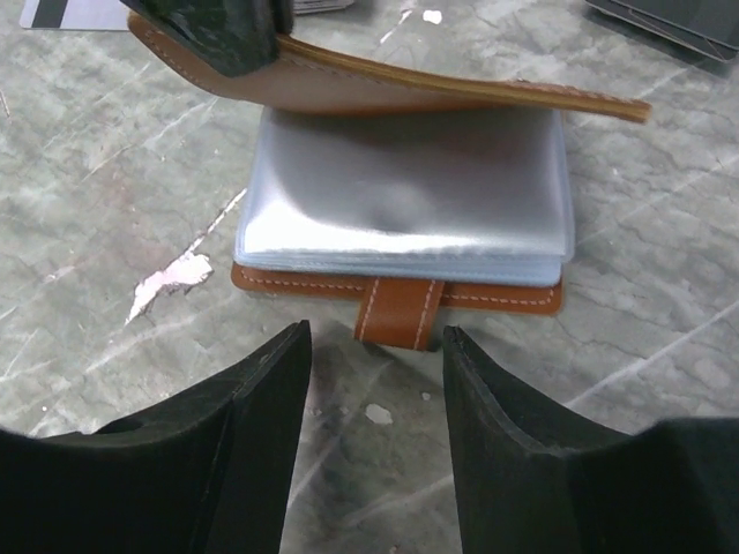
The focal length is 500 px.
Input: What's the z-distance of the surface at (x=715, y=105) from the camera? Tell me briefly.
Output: Along the camera's viewing axis, the surface at (x=715, y=105) is 0.160m out.
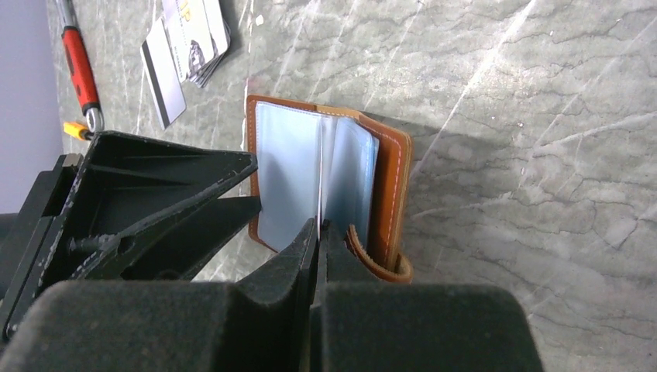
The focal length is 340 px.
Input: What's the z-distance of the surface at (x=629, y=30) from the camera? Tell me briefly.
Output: Along the camera's viewing axis, the surface at (x=629, y=30) is 0.106m out.
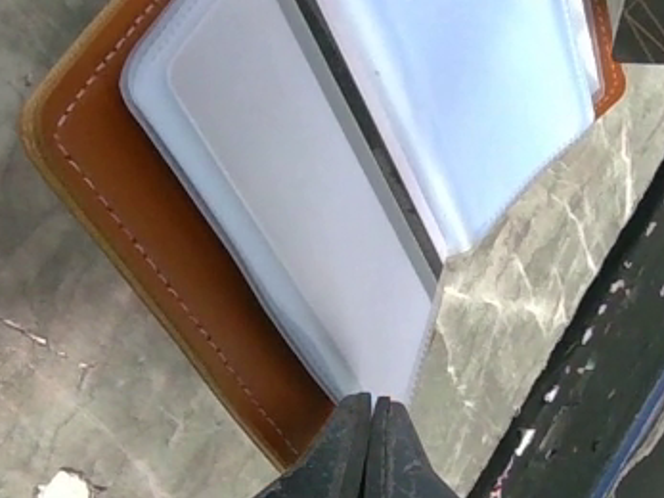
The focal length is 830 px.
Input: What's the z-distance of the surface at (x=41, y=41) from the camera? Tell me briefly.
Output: Along the camera's viewing axis, the surface at (x=41, y=41) is 0.149m out.
